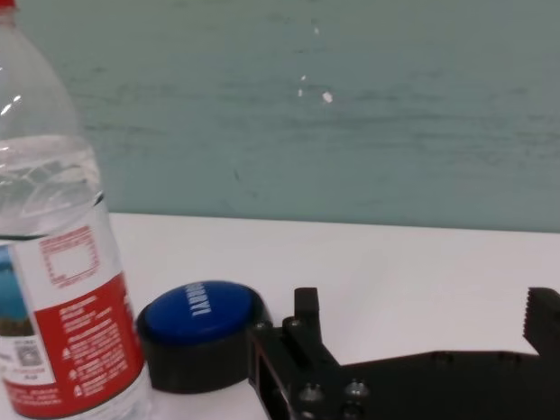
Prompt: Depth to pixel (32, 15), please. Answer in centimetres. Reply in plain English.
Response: In this image, the depth of pixel (32, 15) is roughly 59.5 cm.

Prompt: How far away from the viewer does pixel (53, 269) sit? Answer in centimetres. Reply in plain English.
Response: The distance between the lens and pixel (53, 269) is 22.7 cm.

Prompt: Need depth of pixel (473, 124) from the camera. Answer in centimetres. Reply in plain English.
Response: The depth of pixel (473, 124) is 45.9 cm.

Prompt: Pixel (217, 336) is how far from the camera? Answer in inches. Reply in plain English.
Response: Pixel (217, 336) is at a depth of 12.1 in.

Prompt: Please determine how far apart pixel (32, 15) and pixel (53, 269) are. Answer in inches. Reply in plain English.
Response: distance from pixel (32, 15) to pixel (53, 269) is roughly 18.4 in

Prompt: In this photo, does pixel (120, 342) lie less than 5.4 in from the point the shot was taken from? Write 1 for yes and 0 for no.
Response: 0

